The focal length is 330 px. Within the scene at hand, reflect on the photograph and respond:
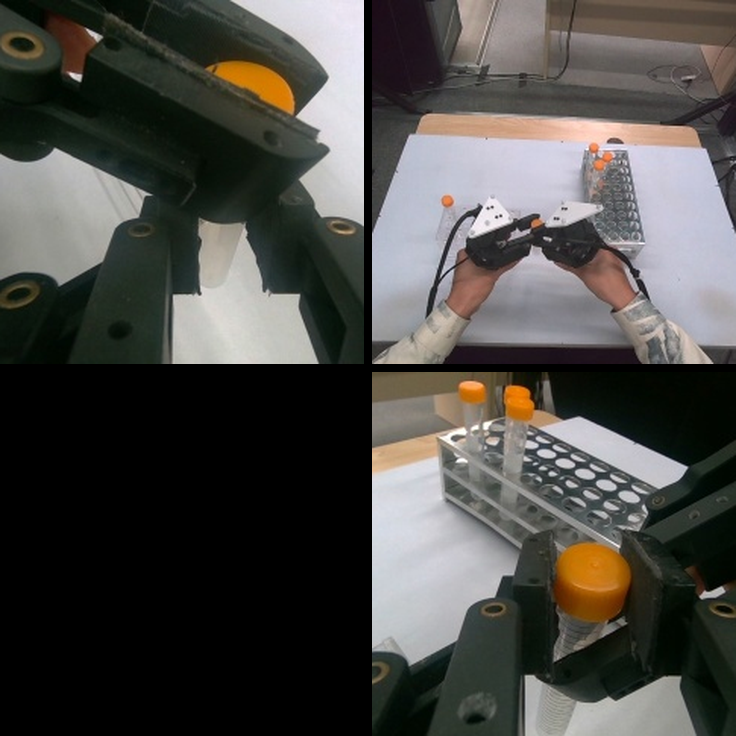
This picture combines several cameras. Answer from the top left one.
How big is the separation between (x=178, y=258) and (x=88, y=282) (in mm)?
21

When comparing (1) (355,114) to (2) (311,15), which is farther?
(2) (311,15)

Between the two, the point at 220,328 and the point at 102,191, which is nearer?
the point at 220,328

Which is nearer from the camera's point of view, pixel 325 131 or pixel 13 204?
pixel 13 204

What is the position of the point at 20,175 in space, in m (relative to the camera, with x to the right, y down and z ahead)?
(-0.114, -0.005, 0.239)

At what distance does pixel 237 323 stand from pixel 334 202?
0.343ft

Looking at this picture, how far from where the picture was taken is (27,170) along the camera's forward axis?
241 millimetres

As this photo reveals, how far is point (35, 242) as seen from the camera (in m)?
0.212

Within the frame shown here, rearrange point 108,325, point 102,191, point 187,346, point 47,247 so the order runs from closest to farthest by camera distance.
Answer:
1. point 108,325
2. point 187,346
3. point 47,247
4. point 102,191

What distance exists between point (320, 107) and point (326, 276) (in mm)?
233

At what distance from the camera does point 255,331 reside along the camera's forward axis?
0.180 meters

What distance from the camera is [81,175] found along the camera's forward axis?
0.780 ft

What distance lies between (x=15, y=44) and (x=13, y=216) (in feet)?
0.601

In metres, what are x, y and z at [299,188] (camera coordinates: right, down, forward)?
(0.030, 0.002, 0.083)

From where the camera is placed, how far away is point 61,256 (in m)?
0.206

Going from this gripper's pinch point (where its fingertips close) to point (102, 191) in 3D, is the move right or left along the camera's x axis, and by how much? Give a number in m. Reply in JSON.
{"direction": "left", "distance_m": 0.069}

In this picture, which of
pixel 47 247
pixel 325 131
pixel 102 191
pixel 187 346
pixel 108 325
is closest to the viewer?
pixel 108 325

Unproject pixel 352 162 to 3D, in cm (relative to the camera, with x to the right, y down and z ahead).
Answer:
(12.5, -1.4, 23.5)

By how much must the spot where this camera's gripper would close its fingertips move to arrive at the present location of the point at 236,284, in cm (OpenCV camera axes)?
(1.8, 5.4, 8.2)

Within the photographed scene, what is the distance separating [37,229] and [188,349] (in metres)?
0.120

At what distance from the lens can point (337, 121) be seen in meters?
0.256

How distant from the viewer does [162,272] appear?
60 mm

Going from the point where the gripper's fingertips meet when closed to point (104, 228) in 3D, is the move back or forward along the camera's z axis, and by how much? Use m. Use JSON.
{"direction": "forward", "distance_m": 0.104}

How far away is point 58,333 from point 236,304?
14.6cm

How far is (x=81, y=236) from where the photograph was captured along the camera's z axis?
214 mm

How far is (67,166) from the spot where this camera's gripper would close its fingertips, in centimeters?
16.3

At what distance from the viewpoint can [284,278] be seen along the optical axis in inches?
3.16
